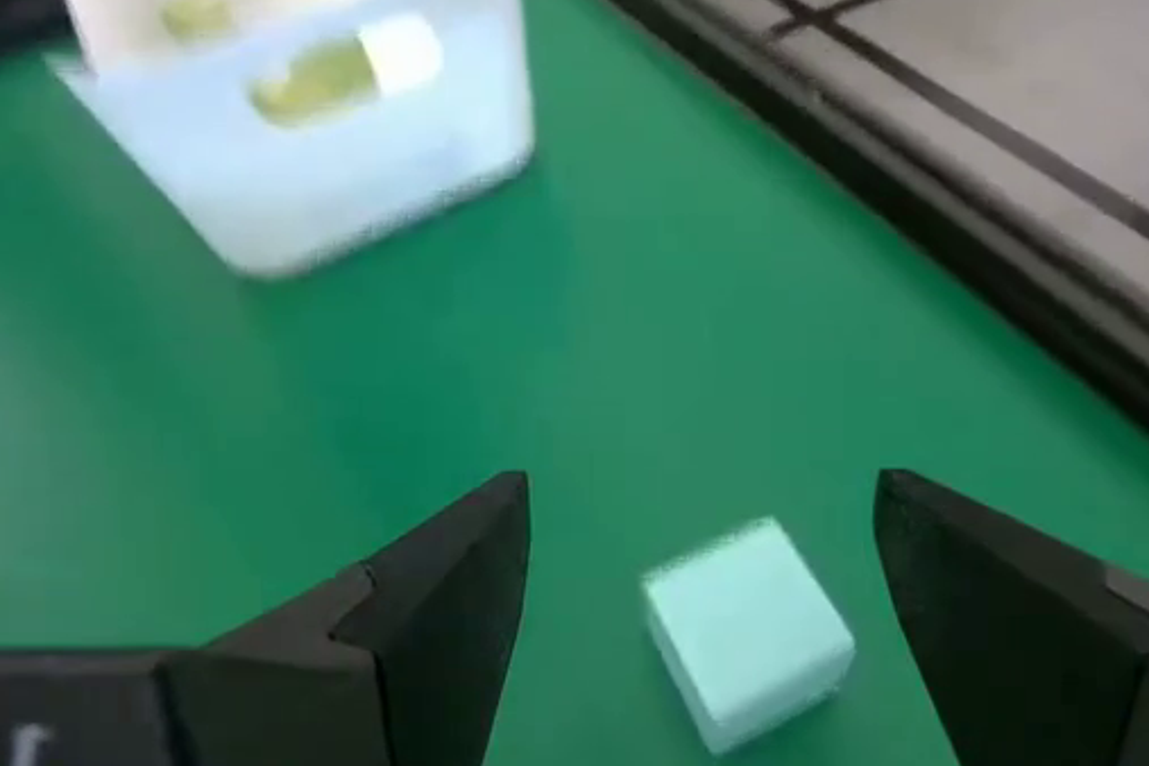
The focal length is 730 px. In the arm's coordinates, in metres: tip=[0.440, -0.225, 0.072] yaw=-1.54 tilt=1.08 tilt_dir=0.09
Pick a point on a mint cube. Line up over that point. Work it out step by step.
Mint cube: at (746, 633)
Going straight down, the gripper lands at: (706, 613)
Error right in the image ≈ 0.008 m
Error up in the image ≈ -0.004 m
Image right, in the arm's axes = (cos(yaw), sin(yaw)) = (cos(-1.54), sin(-1.54)) = (0.031, -1.000)
Image up, in the arm's axes = (-sin(yaw), cos(yaw)) = (1.000, 0.031)
Move = error right × image right + error up × image up = 0.008 × (0.031, -1.000) + (-0.004) × (1.000, 0.031) = (-0.004, -0.008) m
Goal = tip + move = (0.440, -0.225) + (-0.004, -0.008) = (0.436, -0.233) m
Length of the move = √((-0.004)² + (-0.008)²) = 0.009 m
Lined up before the move (within 0.02 m)? 0.009 < 0.02, so yes
